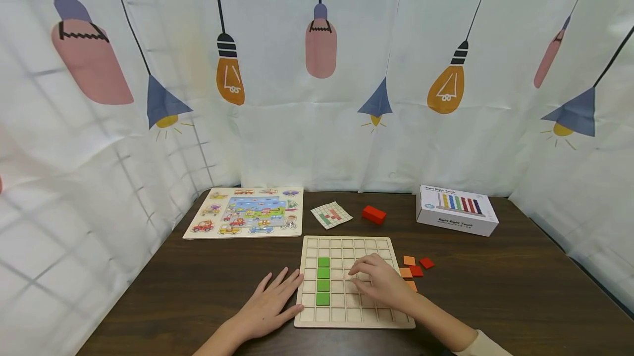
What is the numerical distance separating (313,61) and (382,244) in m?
0.525

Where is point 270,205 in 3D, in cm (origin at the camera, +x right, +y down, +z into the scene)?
(-16.9, 9.0, 69.2)

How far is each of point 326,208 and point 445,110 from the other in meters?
0.436

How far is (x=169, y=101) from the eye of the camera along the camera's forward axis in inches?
22.09

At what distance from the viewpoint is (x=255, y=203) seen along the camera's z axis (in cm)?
69.8

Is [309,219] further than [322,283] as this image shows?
Yes

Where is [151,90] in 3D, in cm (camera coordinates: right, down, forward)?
(-38.7, -21.6, 50.7)

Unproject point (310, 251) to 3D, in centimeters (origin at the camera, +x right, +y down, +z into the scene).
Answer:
(-4.0, 19.8, 55.8)

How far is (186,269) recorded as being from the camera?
50.7cm

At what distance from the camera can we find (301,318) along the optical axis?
1.402 feet

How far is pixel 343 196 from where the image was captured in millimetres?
757

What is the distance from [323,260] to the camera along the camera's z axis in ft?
1.758

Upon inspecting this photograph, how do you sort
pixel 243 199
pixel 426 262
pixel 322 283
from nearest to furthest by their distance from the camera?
pixel 322 283
pixel 426 262
pixel 243 199

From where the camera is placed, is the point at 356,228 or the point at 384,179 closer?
the point at 356,228

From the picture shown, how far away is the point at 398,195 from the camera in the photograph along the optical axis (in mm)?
791

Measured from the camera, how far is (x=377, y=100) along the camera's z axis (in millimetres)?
575

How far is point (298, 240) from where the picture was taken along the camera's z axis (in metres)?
0.588

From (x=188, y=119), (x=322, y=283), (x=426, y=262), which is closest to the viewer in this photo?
(x=322, y=283)

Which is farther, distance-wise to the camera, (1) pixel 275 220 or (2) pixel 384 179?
(2) pixel 384 179

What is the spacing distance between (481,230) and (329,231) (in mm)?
402

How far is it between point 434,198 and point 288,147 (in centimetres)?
46.0

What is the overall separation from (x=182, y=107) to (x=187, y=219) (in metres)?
0.329

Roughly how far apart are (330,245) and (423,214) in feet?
0.911
